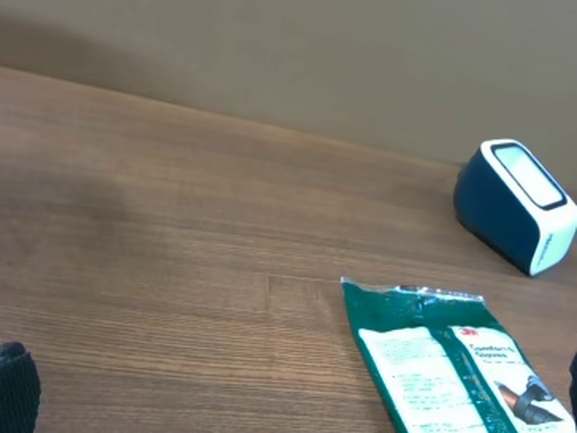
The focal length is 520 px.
**Question:** the long green packet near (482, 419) less than 500 millimetres from the end effector fingertips
A) No B) Yes
**Answer:** B) Yes

